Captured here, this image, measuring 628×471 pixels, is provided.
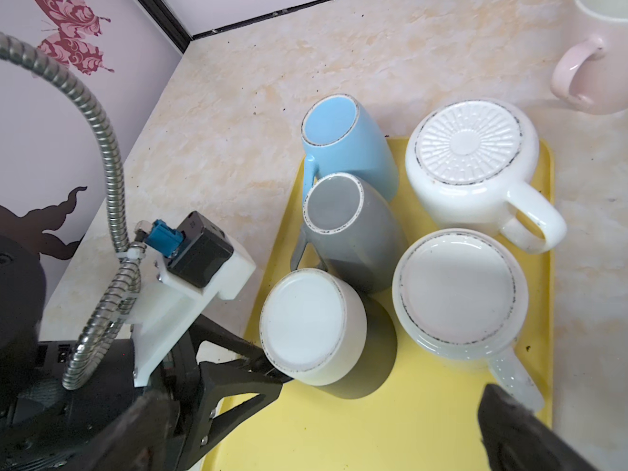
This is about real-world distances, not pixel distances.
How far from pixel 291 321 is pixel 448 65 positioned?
0.35m

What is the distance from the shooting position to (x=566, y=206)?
0.889 ft

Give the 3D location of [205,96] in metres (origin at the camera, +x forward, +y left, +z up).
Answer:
(0.610, 0.207, 0.251)

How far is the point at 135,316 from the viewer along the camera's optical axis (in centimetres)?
19.1

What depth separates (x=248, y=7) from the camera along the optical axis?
66.4 cm

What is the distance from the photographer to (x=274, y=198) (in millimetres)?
426

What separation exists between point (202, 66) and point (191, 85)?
1.94 inches

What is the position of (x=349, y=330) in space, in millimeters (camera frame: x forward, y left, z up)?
(215, -24, -59)

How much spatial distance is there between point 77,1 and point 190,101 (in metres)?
0.27

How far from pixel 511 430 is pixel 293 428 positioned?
259 mm

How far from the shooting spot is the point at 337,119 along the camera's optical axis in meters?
0.28

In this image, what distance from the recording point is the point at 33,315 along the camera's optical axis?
0.13 metres

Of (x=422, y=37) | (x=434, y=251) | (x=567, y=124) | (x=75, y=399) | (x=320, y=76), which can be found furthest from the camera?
(x=320, y=76)

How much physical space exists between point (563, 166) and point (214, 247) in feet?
1.01

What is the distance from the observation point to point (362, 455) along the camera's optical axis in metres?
0.27

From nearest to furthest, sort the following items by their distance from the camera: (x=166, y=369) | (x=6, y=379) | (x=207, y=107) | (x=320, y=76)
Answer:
1. (x=6, y=379)
2. (x=166, y=369)
3. (x=320, y=76)
4. (x=207, y=107)

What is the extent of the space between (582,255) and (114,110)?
80.9 centimetres

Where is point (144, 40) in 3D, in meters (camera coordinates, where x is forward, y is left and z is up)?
(0.714, 0.381, 0.412)

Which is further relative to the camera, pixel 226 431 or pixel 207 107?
pixel 207 107

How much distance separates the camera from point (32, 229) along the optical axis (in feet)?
1.94

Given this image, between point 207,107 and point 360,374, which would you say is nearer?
point 360,374

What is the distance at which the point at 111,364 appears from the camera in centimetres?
18.9

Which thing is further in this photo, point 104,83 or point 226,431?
point 104,83
